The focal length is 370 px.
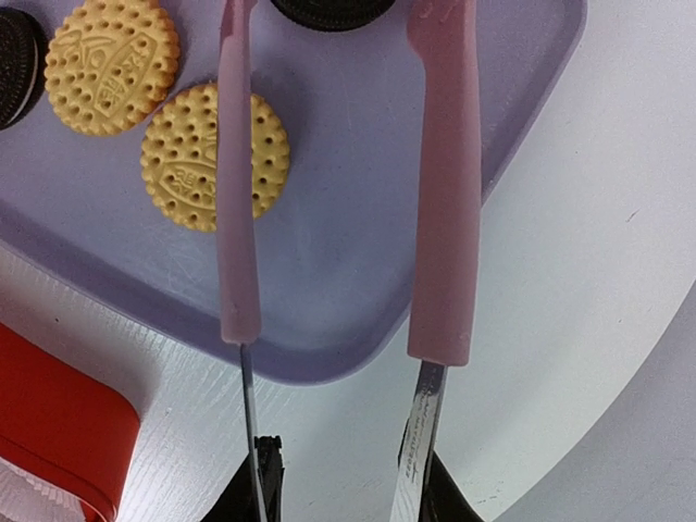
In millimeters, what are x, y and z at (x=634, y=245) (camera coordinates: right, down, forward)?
(178, -10, 177)

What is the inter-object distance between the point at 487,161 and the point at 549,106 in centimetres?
4.5

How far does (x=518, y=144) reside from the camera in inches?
4.96

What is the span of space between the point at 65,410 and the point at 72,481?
3.1 centimetres

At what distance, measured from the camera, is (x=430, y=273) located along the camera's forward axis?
66 millimetres

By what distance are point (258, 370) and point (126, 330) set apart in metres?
0.058

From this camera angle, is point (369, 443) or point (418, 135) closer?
point (418, 135)

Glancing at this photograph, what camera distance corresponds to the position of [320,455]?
0.181 m

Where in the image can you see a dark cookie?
[332,10]

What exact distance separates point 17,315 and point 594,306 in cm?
30.0

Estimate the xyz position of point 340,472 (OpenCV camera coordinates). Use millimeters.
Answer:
(1, 120, 191)

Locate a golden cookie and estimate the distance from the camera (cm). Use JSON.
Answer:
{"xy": [190, 158], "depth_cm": 10.5}

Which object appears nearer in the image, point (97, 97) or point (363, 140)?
point (97, 97)

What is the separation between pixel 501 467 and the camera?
22.8cm

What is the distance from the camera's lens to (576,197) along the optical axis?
0.155 meters

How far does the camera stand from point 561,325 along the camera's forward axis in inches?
7.25

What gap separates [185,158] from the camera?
105 millimetres

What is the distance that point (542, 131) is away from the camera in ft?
0.455

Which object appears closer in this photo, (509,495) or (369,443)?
(369,443)
